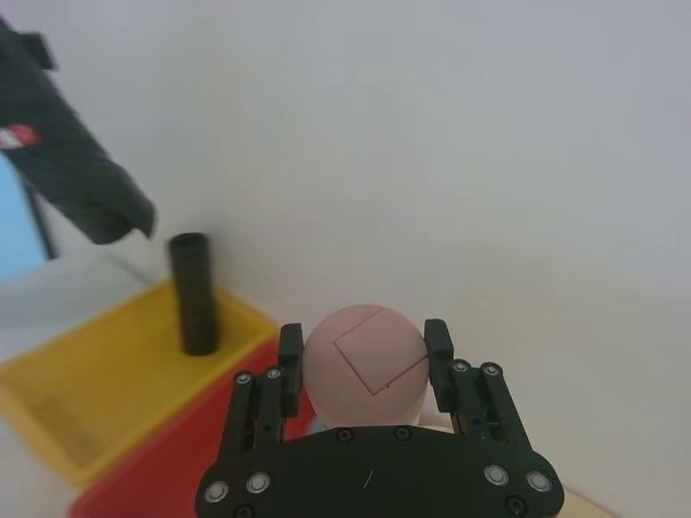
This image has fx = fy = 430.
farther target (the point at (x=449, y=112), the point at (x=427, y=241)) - The point at (x=427, y=241).
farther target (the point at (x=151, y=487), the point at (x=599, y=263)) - The point at (x=151, y=487).
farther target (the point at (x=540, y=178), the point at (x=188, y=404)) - The point at (x=188, y=404).
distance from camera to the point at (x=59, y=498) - 38.7 centimetres.
